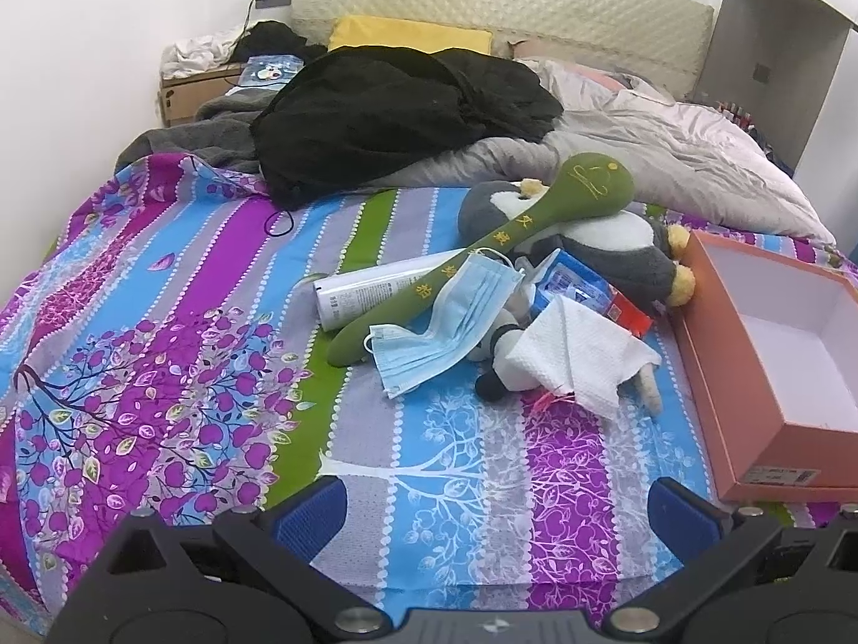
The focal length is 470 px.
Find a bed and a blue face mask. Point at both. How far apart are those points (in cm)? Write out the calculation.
Bed: at (187, 355), depth ≈ 42.5 cm
Blue face mask: at (443, 317), depth ≈ 48.7 cm
Difference in the image plane ≈ 28.2 cm
Depth difference = 48.7 - 42.5 = 6.2 cm
Total distance = sqrt(difference in the image plane^2 + depth difference^2) = sqrt(28.2^2 + 6.2^2) = 28.9 cm
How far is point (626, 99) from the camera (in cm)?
113.0
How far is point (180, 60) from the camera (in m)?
1.163
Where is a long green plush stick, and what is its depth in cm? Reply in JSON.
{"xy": [499, 236], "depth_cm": 52.0}
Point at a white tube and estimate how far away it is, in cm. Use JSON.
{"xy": [374, 289], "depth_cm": 49.0}
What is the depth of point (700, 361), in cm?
50.7
